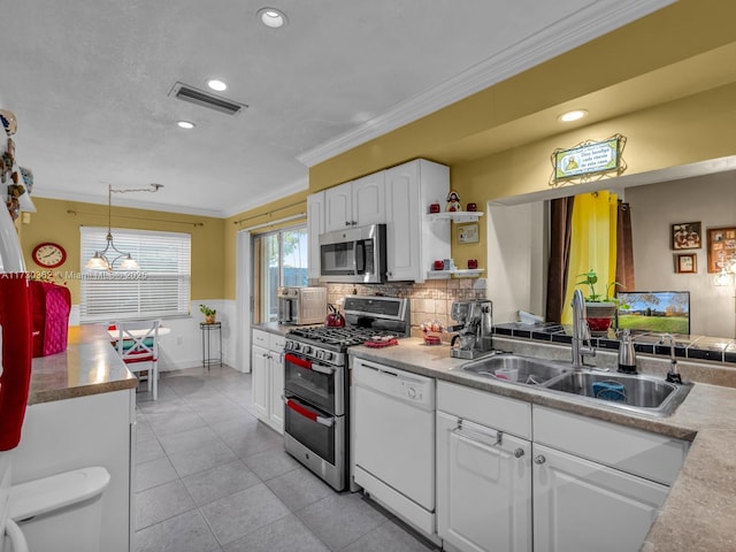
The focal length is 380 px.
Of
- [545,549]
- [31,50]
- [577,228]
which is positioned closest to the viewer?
[545,549]

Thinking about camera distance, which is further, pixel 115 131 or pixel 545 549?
pixel 115 131

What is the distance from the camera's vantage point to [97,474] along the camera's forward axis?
4.37 ft

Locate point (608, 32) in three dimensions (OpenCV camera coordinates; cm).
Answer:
(105, -106, 167)

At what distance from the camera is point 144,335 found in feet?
14.9

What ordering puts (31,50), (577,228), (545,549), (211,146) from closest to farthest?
(545,549), (31,50), (577,228), (211,146)

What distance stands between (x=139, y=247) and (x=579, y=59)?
5728mm

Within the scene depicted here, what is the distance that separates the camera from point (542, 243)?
287 cm

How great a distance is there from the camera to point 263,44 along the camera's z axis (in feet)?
6.17

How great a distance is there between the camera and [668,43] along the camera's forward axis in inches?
59.9

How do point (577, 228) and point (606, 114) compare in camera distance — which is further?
point (577, 228)

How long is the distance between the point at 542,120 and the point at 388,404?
5.76 feet

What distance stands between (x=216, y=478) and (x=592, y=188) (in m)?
3.07

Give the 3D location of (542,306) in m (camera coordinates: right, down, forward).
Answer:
(1.30, 0.23, 2.86)

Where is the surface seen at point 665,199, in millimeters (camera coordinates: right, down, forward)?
(1766, -454, 2279)

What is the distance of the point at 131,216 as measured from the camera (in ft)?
17.8

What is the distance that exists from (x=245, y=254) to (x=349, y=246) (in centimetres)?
322

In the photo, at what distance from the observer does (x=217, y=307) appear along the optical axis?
6.26 meters

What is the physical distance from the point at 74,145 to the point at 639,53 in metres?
4.00

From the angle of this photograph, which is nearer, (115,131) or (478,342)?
(478,342)

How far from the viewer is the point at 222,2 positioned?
160 centimetres

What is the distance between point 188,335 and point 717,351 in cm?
610

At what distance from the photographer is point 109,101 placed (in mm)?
2477
